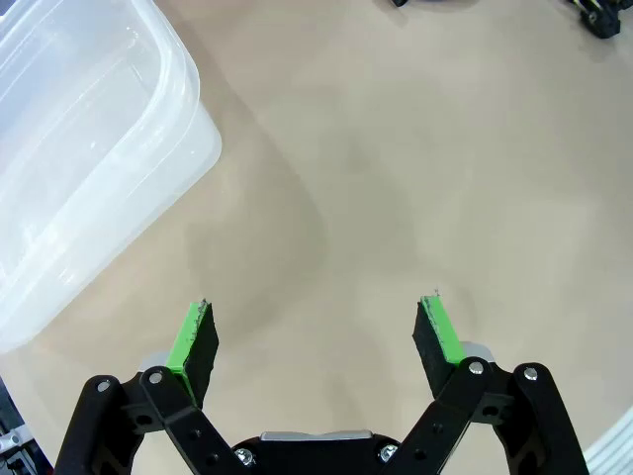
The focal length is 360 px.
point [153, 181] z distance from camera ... 7 inches
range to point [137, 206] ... 8 inches
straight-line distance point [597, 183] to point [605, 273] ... 3 inches
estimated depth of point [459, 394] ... 3 inches
